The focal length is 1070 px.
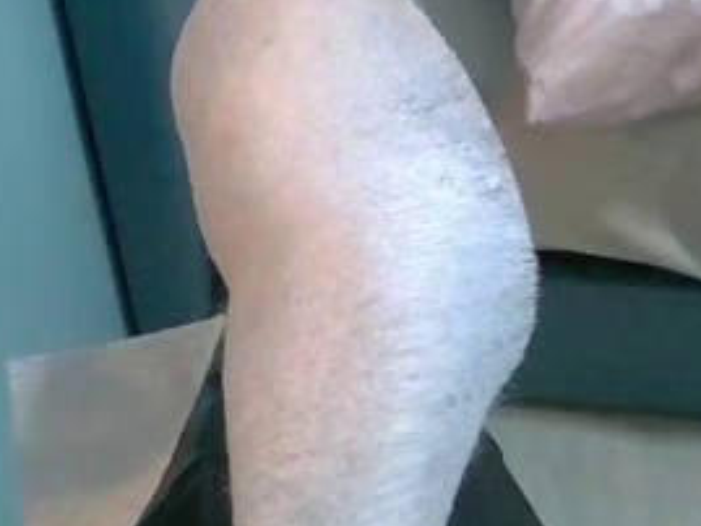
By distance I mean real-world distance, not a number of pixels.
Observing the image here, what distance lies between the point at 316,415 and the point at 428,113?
0.020 meters

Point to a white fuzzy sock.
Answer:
(360, 220)

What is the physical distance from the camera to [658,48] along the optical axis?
2.368 feet

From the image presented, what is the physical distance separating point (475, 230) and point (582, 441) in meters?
1.082

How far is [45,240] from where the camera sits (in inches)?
31.65

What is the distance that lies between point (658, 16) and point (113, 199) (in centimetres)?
46.2

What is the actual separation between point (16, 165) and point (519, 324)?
718 mm

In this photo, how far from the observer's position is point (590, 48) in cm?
70.8

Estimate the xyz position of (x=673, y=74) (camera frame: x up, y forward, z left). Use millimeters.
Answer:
(126, 745, -212)

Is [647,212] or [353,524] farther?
[647,212]

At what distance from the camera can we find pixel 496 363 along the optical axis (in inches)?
2.51

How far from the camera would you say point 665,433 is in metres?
1.124

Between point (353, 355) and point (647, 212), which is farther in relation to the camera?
point (647, 212)

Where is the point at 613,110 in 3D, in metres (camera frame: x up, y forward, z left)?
(0.103, 0.749, -0.174)

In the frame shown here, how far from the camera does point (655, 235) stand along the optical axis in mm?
909

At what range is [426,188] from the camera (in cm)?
6.3

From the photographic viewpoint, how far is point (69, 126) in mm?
837
